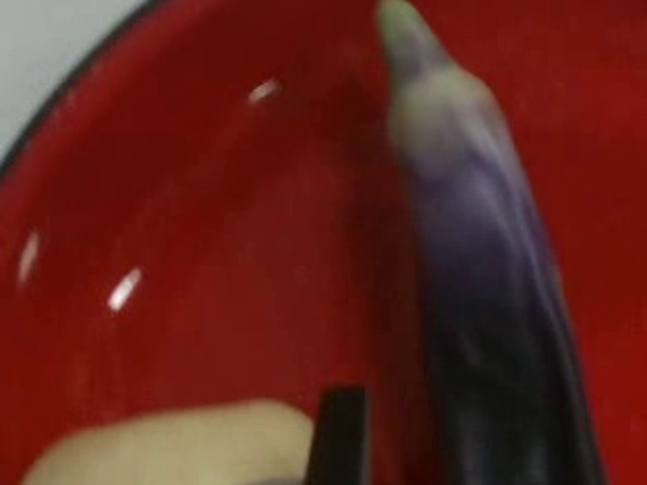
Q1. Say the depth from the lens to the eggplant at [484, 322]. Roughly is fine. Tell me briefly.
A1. About 24 centimeters.

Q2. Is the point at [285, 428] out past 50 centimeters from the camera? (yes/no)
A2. no

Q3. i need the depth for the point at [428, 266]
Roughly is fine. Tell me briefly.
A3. Looks like 25 centimeters.

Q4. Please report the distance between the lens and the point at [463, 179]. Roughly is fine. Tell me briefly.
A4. 25 centimeters, roughly.

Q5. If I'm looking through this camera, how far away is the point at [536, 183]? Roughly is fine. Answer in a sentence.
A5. It's about 27 centimeters away.

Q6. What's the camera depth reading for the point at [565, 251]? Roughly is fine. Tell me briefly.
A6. 26 centimeters, roughly.

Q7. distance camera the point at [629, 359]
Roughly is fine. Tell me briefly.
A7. About 26 centimeters.

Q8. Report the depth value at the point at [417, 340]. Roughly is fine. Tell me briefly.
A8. 27 centimeters from the camera.

